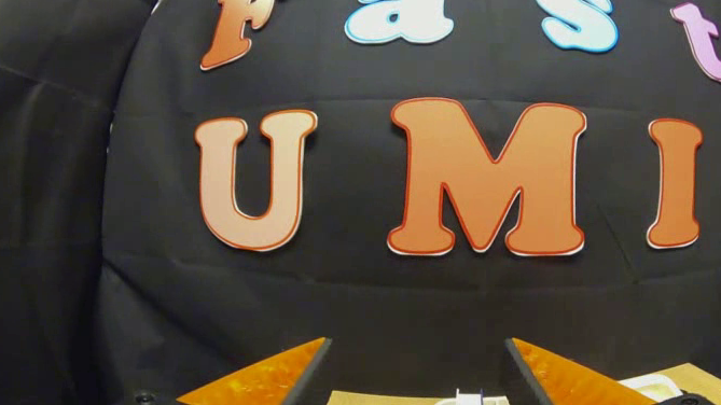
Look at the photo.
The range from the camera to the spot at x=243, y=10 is 762 millimeters.
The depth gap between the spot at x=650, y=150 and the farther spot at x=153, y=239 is 283 millimeters.
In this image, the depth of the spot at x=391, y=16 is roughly 684 millimeters.
